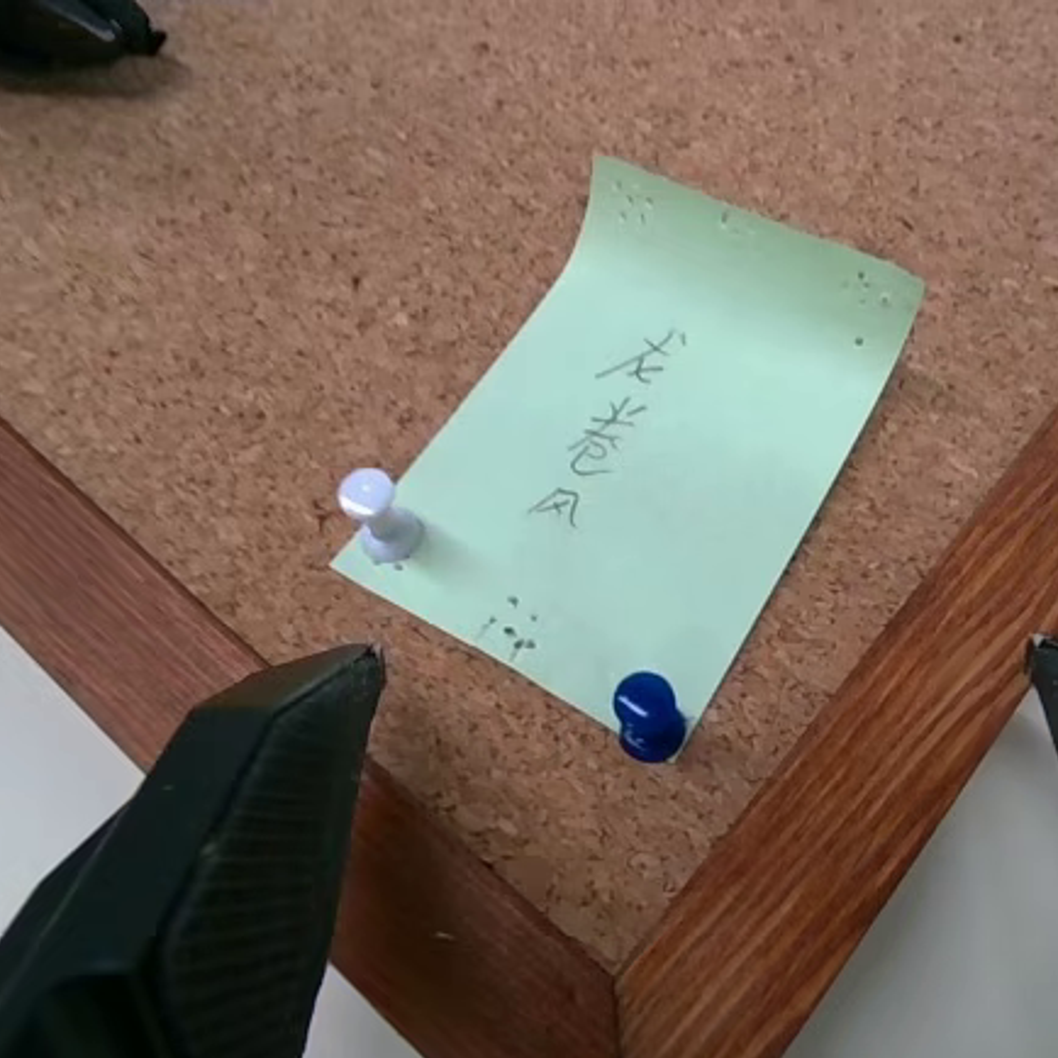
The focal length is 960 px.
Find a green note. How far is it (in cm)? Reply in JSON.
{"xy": [620, 488], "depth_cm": 12.8}
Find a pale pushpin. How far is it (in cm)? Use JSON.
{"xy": [388, 530], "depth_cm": 11.9}
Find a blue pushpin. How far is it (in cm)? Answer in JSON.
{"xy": [654, 730], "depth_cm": 10.6}
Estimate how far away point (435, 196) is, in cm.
15.2
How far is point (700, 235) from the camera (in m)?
0.146
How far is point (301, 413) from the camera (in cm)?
13.2
